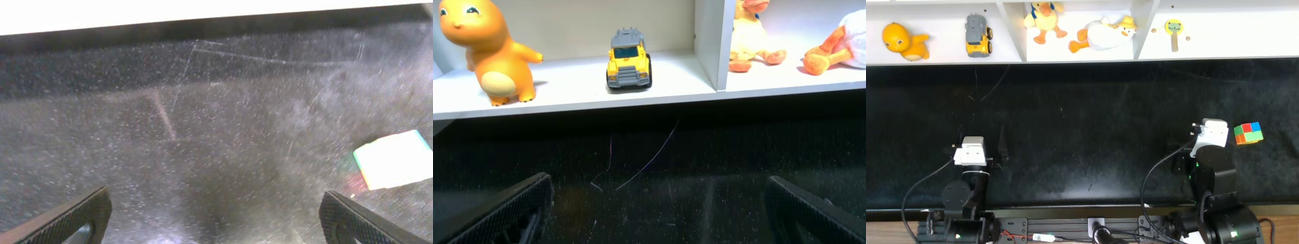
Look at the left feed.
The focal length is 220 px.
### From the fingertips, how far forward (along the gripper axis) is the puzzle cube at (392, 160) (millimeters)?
Something like 135 mm.

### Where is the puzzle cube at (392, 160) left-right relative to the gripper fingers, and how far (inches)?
Just about 8.0 in to the right.

